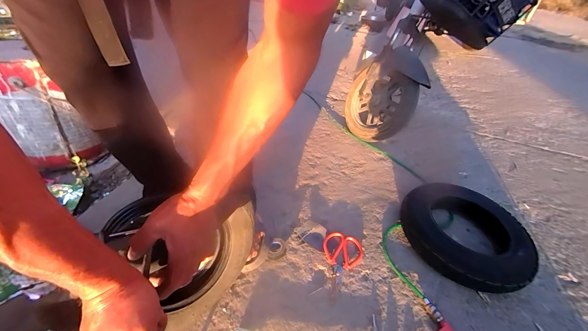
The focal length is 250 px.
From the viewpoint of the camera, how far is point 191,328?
0.508m

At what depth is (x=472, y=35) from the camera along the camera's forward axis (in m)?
0.808

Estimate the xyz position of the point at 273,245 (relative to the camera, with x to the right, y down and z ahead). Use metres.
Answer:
(-0.055, 0.216, 0.667)

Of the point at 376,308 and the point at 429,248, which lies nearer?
the point at 376,308

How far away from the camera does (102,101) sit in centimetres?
41.1

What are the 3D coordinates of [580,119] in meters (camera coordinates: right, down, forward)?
(1.790, -0.287, 1.551)

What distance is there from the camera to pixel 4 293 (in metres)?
0.535

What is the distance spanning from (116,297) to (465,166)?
1.210 metres

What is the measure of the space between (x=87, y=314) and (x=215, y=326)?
344mm

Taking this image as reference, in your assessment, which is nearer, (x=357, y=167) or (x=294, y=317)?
(x=294, y=317)

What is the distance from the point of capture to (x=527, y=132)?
138.0 cm

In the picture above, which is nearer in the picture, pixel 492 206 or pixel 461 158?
pixel 492 206

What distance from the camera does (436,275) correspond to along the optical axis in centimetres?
64.9

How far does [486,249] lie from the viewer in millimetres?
729

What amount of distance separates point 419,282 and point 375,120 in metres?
0.695

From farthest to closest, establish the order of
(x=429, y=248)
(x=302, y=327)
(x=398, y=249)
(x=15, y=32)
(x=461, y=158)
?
(x=461, y=158)
(x=15, y=32)
(x=398, y=249)
(x=429, y=248)
(x=302, y=327)

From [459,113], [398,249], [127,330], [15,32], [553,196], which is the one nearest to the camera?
[127,330]

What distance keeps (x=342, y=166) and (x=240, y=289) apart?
609mm

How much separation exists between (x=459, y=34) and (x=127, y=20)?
960 mm

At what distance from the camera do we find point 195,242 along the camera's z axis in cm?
34.7

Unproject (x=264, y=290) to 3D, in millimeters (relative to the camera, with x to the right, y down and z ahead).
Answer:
(-69, 298, 594)

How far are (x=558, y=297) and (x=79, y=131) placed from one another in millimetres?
1448

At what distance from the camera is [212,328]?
1.693 feet
